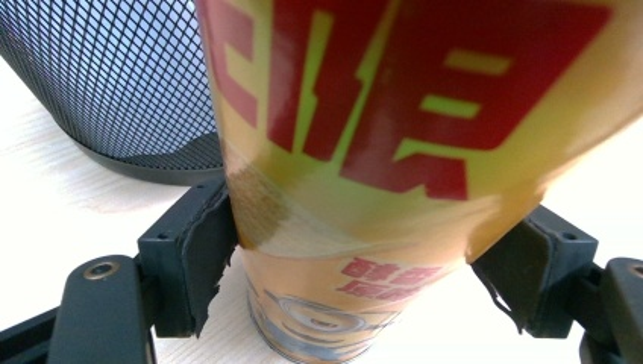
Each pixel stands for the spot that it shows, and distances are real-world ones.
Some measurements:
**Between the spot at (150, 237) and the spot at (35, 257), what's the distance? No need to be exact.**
Measured point to point, the spot at (150, 237) and the spot at (35, 257) are 14 cm apart.

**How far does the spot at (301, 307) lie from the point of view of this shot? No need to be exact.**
From the viewpoint of this photo, the spot at (301, 307) is 8 cm away.

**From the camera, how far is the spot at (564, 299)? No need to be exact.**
The estimated depth of the spot at (564, 299) from the camera is 7 cm.

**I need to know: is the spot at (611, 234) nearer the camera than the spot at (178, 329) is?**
No.

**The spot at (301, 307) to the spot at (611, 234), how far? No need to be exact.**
The 3D distance between the spot at (301, 307) and the spot at (611, 234) comes to 21 cm.

